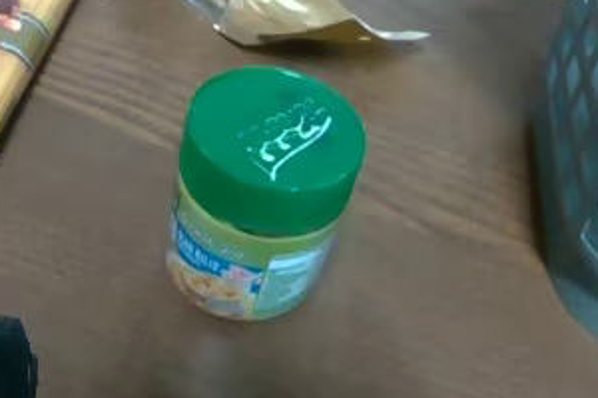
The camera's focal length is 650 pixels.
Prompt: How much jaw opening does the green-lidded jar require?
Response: approx. 2.3 inches

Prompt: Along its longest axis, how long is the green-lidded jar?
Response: approx. 3.9 inches

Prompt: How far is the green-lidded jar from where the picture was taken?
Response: approx. 9.0 inches

